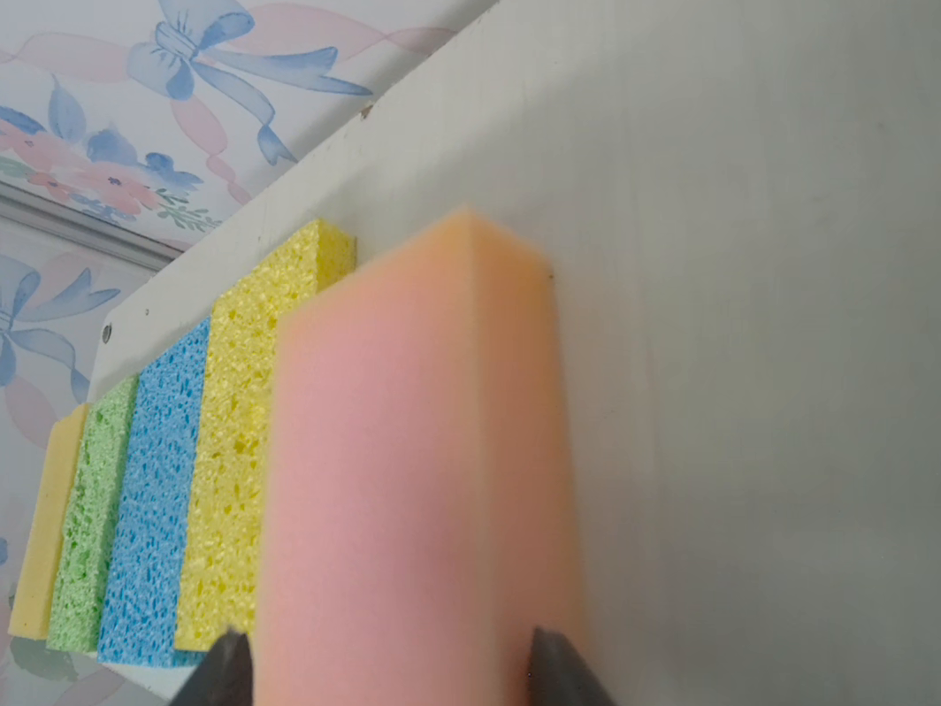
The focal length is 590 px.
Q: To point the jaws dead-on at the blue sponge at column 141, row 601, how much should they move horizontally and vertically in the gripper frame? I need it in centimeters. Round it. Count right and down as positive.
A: (-9, 10)
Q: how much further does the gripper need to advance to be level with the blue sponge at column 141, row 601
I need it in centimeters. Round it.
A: 10
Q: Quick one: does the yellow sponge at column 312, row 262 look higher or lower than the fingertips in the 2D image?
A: Higher.
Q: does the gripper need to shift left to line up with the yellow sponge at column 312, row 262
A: Yes.
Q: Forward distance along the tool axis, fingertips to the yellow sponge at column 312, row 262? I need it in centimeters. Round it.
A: 12
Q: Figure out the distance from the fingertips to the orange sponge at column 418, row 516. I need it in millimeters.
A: 27
